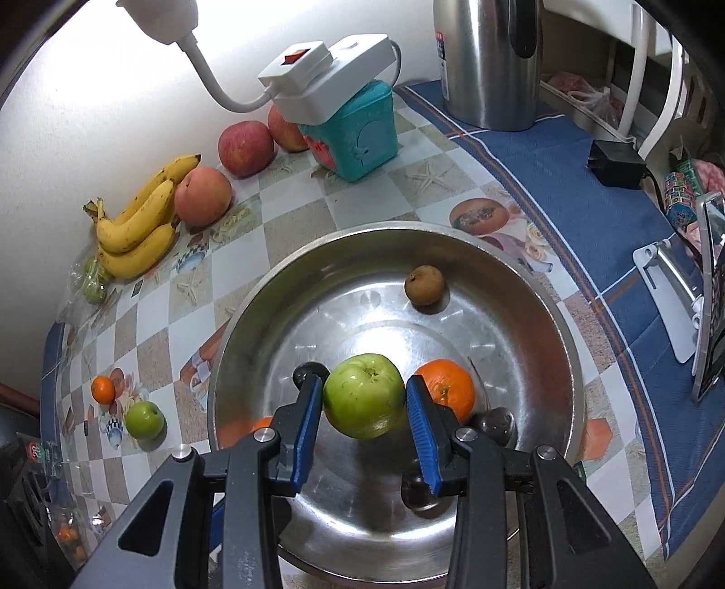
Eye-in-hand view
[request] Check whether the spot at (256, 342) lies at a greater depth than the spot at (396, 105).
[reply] nope
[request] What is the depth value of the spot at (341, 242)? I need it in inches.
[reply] 7.5 in
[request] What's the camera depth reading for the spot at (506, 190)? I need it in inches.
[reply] 8.3 in
